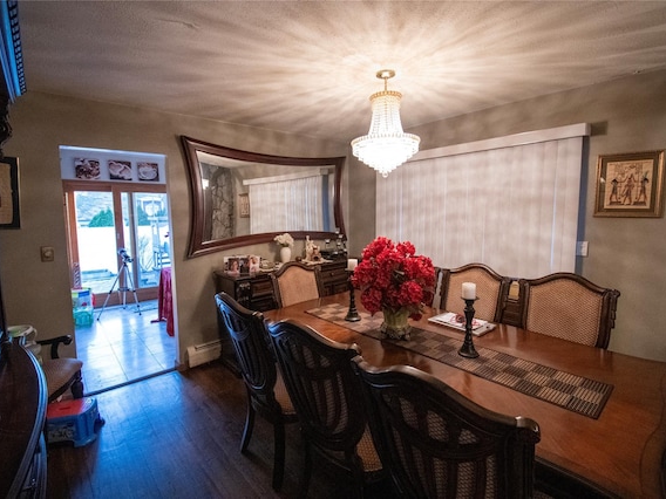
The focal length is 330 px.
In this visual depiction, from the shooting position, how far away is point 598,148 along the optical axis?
8.37ft

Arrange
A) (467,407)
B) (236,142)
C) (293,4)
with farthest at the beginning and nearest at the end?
(236,142)
(293,4)
(467,407)

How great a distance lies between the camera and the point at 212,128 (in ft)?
10.7

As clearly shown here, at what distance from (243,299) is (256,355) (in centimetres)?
142

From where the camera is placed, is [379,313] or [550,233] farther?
[550,233]

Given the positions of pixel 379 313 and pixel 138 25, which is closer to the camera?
pixel 138 25

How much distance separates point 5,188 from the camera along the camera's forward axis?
234 centimetres

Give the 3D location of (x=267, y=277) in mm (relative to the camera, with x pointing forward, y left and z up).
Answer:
(3219, 626, -265)

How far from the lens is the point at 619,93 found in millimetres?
2428

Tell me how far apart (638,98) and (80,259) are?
276 inches

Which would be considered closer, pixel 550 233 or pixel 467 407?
pixel 467 407

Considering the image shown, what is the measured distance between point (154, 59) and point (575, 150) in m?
3.02

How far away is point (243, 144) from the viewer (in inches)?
137

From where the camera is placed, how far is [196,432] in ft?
7.38

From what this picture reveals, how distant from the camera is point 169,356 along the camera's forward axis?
3463 millimetres

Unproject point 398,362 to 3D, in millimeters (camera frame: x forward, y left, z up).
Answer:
(1578, -308, -536)

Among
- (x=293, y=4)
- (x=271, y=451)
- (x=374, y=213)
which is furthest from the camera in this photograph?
(x=374, y=213)

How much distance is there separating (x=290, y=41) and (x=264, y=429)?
2401 millimetres

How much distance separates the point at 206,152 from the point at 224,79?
3.54 ft

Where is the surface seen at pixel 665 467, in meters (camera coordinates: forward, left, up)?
(0.90, -0.90, -0.59)

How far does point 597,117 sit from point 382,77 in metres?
1.72

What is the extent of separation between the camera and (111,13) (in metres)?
1.51

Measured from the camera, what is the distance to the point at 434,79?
235 centimetres
